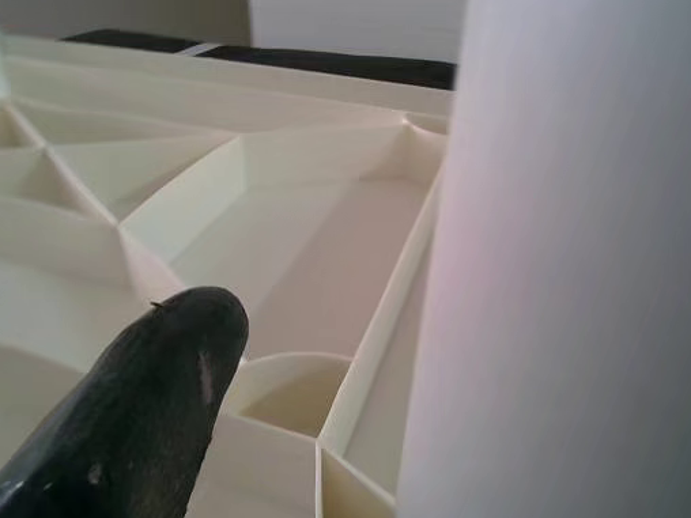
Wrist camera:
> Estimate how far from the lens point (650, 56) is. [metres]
Depth: 0.047 m.
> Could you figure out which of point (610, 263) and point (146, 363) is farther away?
I'd go with point (146, 363).
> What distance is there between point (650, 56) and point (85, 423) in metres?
0.069 m or so.
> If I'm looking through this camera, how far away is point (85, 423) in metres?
Depth: 0.063 m.
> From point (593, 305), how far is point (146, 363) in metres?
Around 0.054 m, point to point.
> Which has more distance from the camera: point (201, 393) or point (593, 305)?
The farther one is point (201, 393).
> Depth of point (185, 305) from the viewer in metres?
It's roughly 0.088 m from the lens.
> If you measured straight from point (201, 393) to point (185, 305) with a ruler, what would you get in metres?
It comes to 0.016 m.
